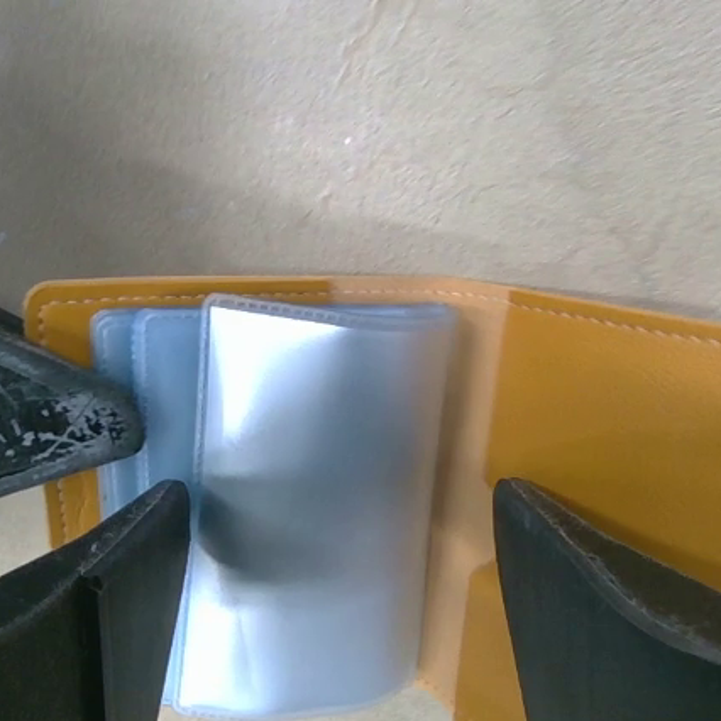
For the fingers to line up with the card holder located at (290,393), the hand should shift 1cm left.
